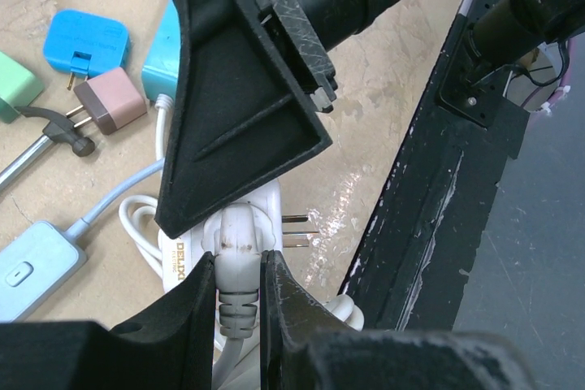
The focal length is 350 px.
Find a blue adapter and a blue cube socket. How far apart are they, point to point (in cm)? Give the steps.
Blue adapter: pixel (162, 64), depth ≈ 28.1 cm
Blue cube socket: pixel (88, 38), depth ≈ 30.4 cm
Offset in the image plane ≈ 7.9 cm
Depth offset = 30.4 − 28.1 = 2.3 cm
Distance = √(offset in the image plane² + depth offset²) = √(7.9² + 2.3²) = 8.2 cm
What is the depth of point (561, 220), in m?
0.377
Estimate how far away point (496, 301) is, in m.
0.342
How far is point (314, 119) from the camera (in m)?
0.132
